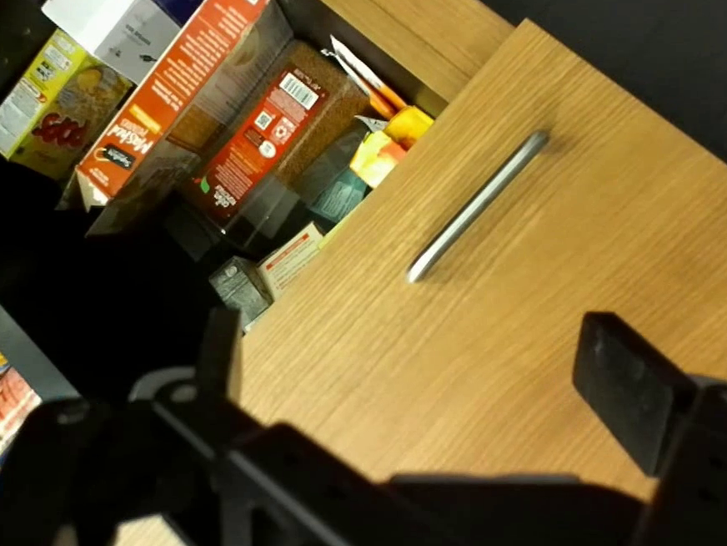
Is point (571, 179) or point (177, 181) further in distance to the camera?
point (177, 181)

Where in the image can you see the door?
(556, 277)

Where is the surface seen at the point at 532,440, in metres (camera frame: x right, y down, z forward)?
(0.087, 0.087, 0.333)

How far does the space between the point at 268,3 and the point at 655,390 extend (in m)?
0.436

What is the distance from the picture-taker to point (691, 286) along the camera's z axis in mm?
327

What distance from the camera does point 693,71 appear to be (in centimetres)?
61.7

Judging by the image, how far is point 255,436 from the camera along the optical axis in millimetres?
93

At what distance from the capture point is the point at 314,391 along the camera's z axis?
13.67 inches

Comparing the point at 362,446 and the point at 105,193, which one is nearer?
the point at 362,446

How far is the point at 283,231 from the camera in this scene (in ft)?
1.858

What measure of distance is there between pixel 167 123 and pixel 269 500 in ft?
1.469

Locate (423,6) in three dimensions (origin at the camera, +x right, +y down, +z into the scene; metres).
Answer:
(0.035, -0.159, 0.368)

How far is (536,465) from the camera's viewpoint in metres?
0.332

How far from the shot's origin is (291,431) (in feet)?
0.312

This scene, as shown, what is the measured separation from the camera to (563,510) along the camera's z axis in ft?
0.304

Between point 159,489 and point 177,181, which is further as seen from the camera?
point 177,181

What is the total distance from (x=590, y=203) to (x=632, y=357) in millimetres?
208

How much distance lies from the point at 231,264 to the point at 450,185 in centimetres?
25.6
